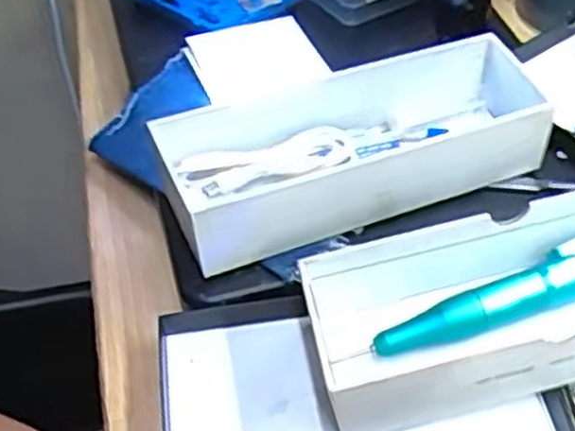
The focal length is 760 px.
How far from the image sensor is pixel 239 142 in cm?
40.2

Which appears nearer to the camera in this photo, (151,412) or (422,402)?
(422,402)

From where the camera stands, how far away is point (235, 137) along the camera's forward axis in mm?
402

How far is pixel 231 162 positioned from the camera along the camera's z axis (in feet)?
1.32

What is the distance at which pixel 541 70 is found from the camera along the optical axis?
483mm

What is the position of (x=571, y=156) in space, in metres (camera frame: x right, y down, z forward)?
(0.166, -0.035, 0.431)

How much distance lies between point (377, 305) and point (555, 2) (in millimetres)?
290

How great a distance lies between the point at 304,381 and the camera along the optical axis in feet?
1.15

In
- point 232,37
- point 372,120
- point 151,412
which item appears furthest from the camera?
point 232,37

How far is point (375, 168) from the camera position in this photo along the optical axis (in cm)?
36.3

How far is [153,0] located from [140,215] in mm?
170

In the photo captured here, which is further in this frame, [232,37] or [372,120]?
[232,37]

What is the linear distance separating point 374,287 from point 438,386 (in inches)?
2.93

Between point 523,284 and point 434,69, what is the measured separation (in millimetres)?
139

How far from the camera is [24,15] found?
0.81m

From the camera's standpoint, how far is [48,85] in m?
0.90

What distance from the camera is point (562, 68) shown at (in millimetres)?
490

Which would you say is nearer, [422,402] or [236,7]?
[422,402]

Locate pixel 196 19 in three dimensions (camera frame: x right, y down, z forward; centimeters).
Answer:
(-5.8, -13.0, 54.4)

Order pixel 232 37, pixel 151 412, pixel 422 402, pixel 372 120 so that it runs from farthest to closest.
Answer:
1. pixel 232 37
2. pixel 372 120
3. pixel 151 412
4. pixel 422 402

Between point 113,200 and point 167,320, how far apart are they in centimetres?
11.3

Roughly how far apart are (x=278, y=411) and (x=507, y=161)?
176mm

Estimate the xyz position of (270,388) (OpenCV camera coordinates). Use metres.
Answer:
(-0.008, 0.081, 0.354)
